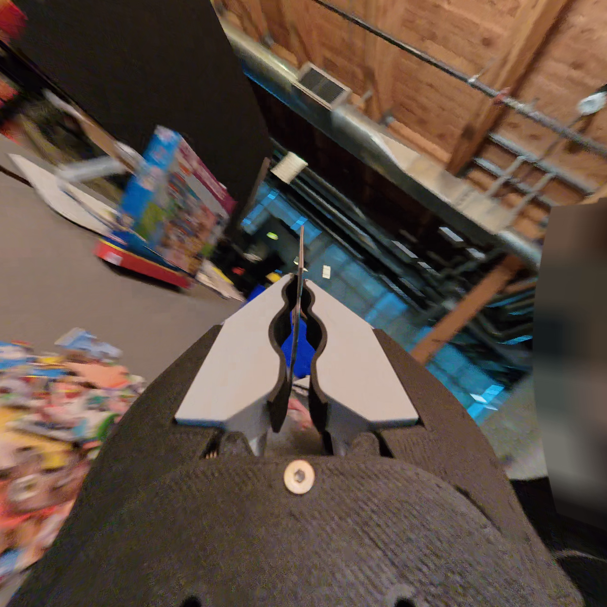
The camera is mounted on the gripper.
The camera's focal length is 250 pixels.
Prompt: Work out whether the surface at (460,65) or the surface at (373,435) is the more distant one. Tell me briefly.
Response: Probably the surface at (460,65).

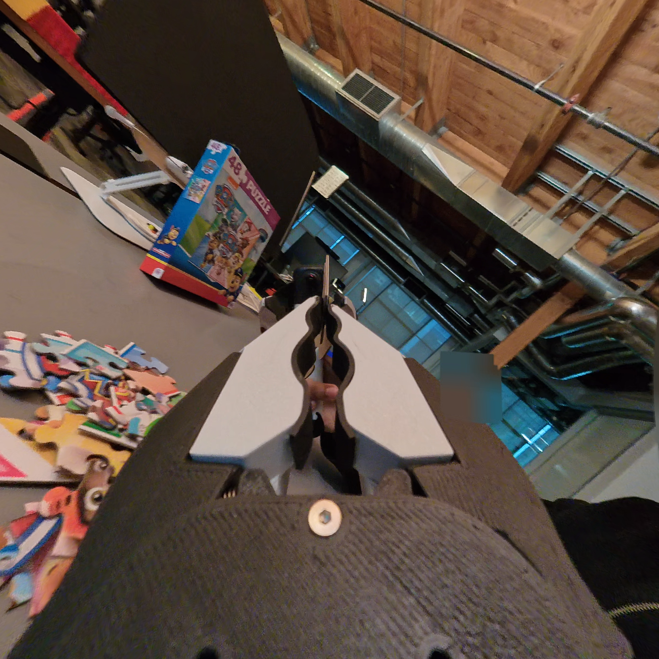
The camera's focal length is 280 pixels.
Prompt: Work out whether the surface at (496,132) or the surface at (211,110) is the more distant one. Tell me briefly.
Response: Probably the surface at (496,132).

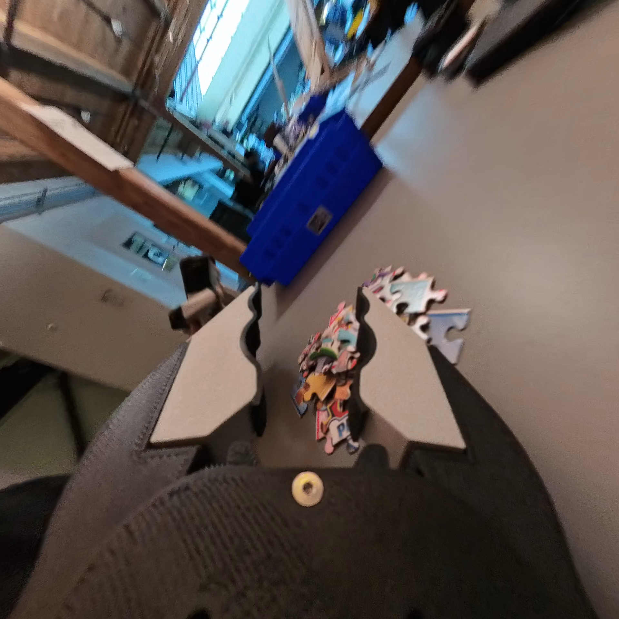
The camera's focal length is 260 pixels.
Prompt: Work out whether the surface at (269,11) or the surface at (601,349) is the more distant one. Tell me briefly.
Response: Probably the surface at (269,11).

